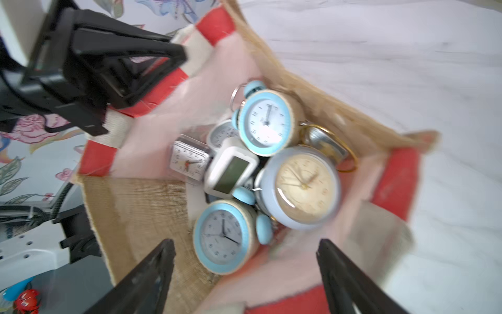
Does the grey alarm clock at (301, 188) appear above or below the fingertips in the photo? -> above
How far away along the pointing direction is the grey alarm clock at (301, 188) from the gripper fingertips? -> 8.8cm
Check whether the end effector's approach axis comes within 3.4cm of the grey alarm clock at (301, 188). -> no
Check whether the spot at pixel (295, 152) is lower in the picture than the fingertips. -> no
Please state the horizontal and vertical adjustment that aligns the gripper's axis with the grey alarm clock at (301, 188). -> right 5.8cm, down 2.8cm
